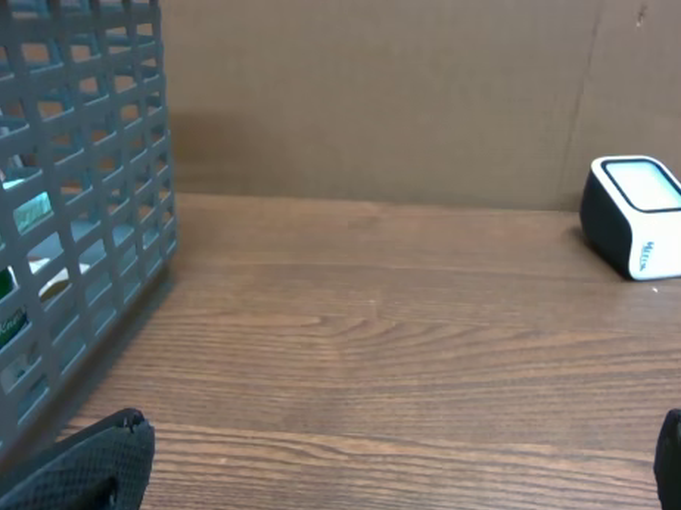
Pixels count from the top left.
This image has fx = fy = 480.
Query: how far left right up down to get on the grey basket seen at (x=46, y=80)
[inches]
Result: Left: 7 inches, up: 2 inches
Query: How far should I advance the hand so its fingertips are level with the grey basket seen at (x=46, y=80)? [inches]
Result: 7 inches
